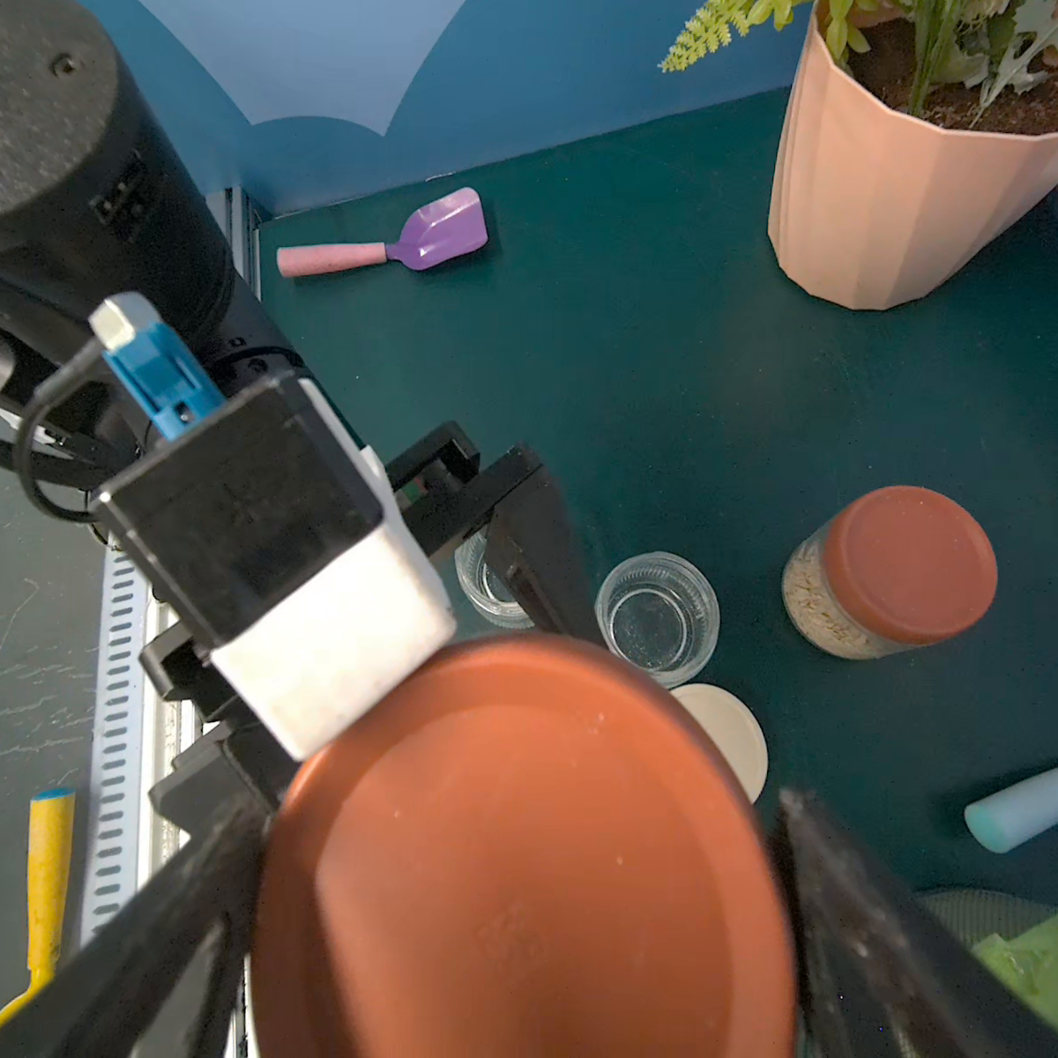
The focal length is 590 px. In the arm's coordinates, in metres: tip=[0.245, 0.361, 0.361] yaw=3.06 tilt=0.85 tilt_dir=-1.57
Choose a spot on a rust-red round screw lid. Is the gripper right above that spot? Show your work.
Rust-red round screw lid: pixel (503, 788)
Spot straight below the gripper: (503, 832)
Error right in the image ≈ 0.001 m
Error up in the image ≈ 0.007 m
Image right, in the arm's axes = (cos(yaw), sin(yaw)) = (cos(3.06), sin(3.06)) = (-0.997, 0.082)
Image up, in the arm's axes = (-sin(yaw), cos(yaw)) = (-0.082, -0.997)
Move = error right · image right + error up · image up = 0.001 · (-0.997, 0.082) + 0.007 · (-0.082, -0.997) = (-0.002, -0.007) m
New position = tip + move = (0.245, 0.361) + (-0.002, -0.007) = (0.243, 0.354) m
Distance to move = √((-0.002)² + (-0.007)²) = 0.007 m
Lined up (within 0.02 m)? 0.007 < 0.02, so yes
